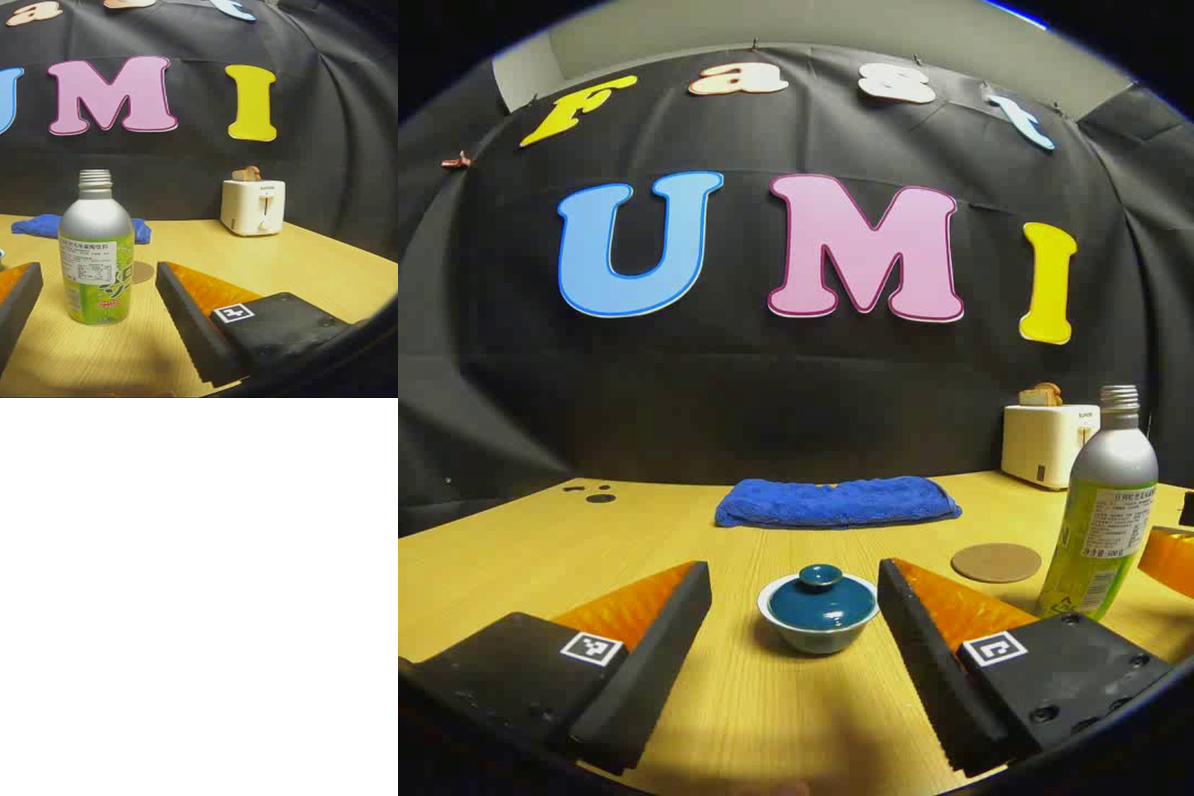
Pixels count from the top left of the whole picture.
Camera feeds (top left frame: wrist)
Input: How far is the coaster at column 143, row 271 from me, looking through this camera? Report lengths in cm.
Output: Estimated at 36.7 cm.
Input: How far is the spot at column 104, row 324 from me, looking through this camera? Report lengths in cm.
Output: Estimated at 20.7 cm.
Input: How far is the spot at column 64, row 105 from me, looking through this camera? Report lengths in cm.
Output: Estimated at 52.9 cm.
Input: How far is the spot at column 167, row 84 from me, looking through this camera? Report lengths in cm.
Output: Estimated at 59.7 cm.
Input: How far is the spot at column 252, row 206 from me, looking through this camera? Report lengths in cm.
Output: Estimated at 55.1 cm.
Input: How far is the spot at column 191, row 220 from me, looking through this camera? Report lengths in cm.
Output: Estimated at 74.9 cm.
